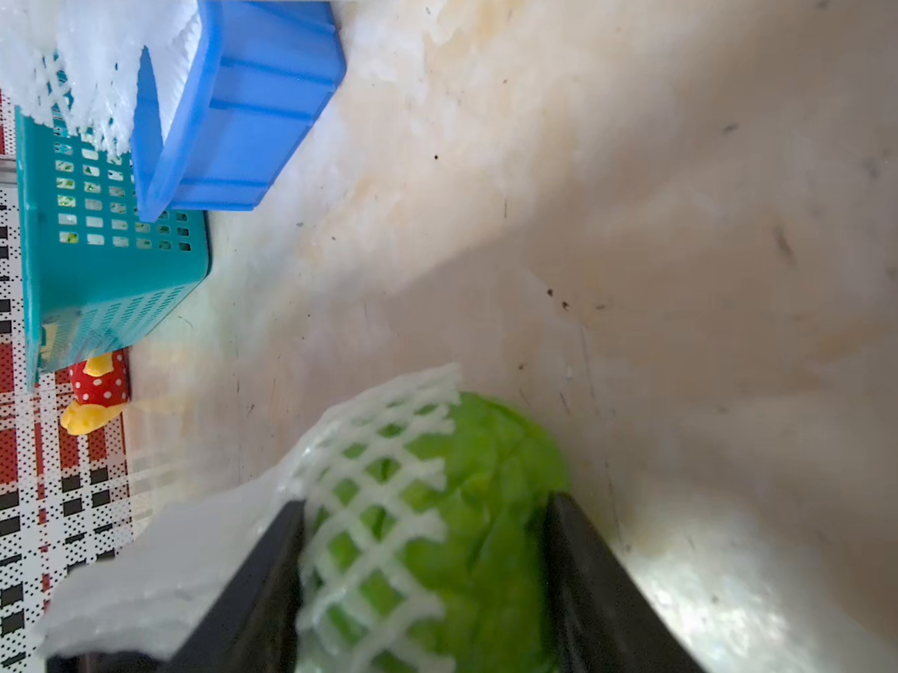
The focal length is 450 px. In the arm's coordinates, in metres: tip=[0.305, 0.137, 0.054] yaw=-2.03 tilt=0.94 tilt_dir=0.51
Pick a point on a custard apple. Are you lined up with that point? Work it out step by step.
Custard apple: pixel (500, 508)
Spot straight below the gripper: (419, 532)
Offset right in the picture ≈ 0.018 m
Offset up in the picture ≈ 0.010 m
Picture right, in the arm's axes = (cos(yaw), sin(yaw)) = (cos(-2.03), sin(-2.03)) = (-0.443, -0.896)
Picture up, in the arm's axes = (-sin(yaw), cos(yaw)) = (0.896, -0.443)
Move = offset right × picture right + offset up × picture up = 0.018 × (-0.443, -0.896) + 0.010 × (0.896, -0.443) = (0.001, -0.021) m
Target = tip + move = (0.305, 0.137) + (0.001, -0.021) = (0.306, 0.116) m
Distance to move = √(0.001² + (-0.021)²) = 0.021 m
Lined up (within 0.02 m)? 0.021 ≥ 0.02, so no
